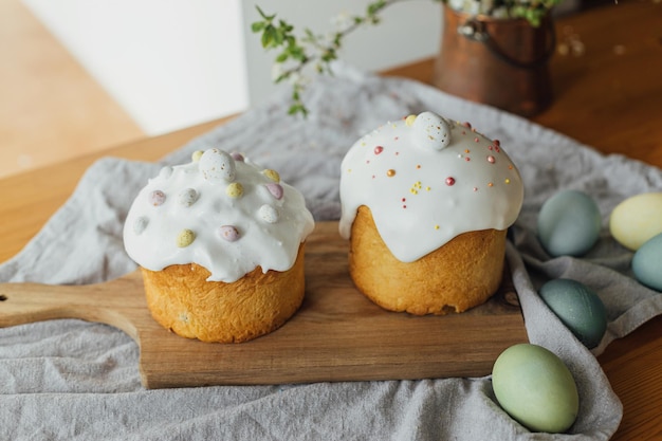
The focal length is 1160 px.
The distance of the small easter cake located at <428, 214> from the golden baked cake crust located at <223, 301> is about 135 millimeters.
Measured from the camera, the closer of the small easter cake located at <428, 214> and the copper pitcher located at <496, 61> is the small easter cake.
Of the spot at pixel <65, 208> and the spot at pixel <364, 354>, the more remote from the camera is the spot at pixel <65, 208>.
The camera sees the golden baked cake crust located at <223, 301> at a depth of 703 millimeters.
